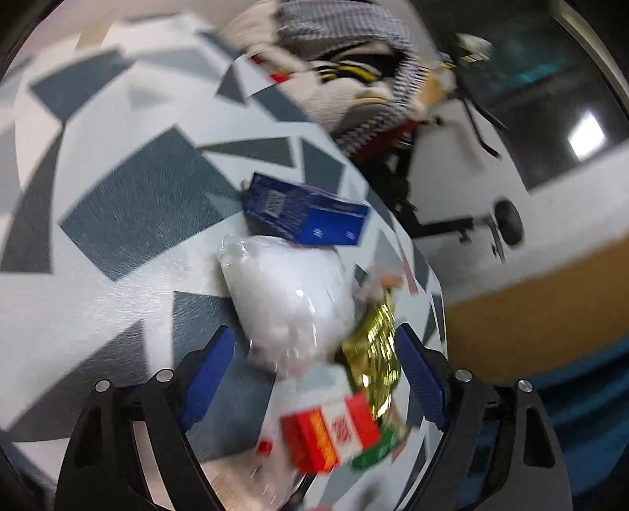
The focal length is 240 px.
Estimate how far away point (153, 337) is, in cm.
12.7
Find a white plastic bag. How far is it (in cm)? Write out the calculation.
Location: (291, 293)
Opposite edges: (272, 237), (316, 361)
Apparent span = sqrt((316 - 272)^2 + (361 - 237)^2) = 132 px
True span: about 9.2 cm
Distance = focal length * true span / apparent span = 240 * 9.2 / 132 = 16.7 cm
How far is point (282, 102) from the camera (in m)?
0.347
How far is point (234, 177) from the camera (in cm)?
22.2
